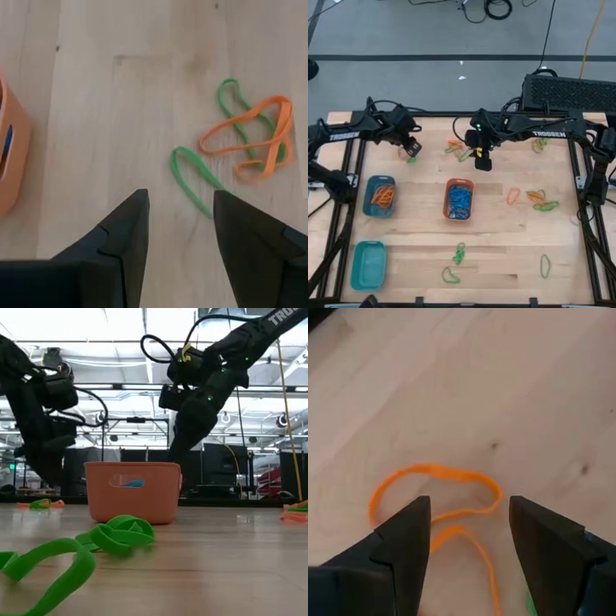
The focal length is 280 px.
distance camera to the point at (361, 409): 0.156 m
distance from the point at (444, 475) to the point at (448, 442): 0.019 m
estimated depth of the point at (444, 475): 0.153 m
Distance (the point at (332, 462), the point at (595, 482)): 0.147 m
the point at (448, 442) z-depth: 0.155 m
